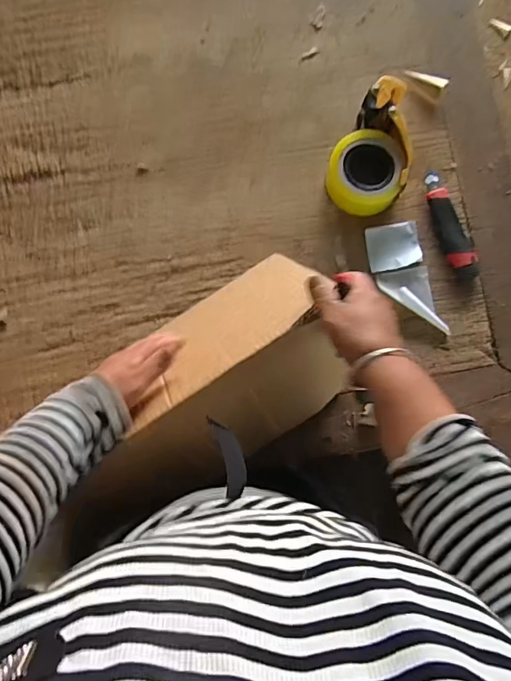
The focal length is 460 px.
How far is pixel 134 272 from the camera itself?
68.1 cm

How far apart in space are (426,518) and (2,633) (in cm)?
27.7

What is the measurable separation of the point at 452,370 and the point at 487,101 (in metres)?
0.398

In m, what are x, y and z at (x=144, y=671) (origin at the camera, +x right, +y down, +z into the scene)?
(-0.041, 0.122, 0.170)

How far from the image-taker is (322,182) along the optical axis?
0.675 m

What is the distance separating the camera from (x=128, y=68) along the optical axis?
0.690 metres

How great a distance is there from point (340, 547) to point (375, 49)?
28.39 inches

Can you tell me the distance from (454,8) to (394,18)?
9.3 cm

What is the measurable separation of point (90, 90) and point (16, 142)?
0.135 m

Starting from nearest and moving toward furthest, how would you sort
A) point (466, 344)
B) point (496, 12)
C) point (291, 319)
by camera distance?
point (291, 319), point (466, 344), point (496, 12)

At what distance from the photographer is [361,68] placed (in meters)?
0.687

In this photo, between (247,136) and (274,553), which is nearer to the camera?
(274,553)

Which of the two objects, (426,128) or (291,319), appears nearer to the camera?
(291,319)

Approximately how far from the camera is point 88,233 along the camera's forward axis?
68.2cm

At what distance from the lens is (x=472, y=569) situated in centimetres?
30.8

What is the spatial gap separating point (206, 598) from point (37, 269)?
1.993 ft

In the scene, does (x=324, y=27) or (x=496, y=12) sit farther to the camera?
(x=496, y=12)

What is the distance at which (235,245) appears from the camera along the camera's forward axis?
0.680 m

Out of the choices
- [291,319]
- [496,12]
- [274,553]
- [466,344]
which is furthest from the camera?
[496,12]

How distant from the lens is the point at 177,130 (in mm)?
686

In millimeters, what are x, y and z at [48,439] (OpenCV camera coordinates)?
(-185, 88, 409)

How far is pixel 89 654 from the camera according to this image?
177 mm

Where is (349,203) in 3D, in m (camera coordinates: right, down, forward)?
(0.135, -0.197, 0.659)
